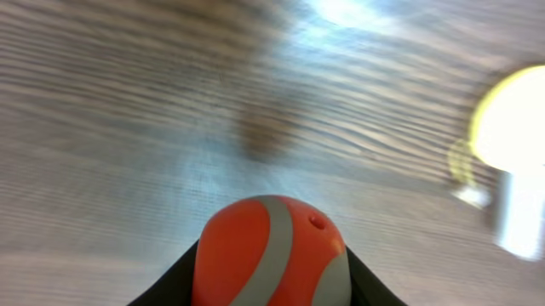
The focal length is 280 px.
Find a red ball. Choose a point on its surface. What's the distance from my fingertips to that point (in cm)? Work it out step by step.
Where the fingertips would meet: at (271, 251), depth ≈ 9.5 cm
Red ball: at (271, 262), depth ≈ 6.3 cm
Ahead = object depth − fingertip depth = 6.3 − 9.5 = -3.2 cm
Right of the fingertips ≈ 0.0 cm
Down from the fingertips ≈ -0.9 cm
Total distance = √(ahead² + right² + down²) = √((-3.2)² + 0.0² + (-0.9)²) = 3.3 cm
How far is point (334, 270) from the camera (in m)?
0.07
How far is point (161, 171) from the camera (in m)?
0.14
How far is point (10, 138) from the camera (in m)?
0.13
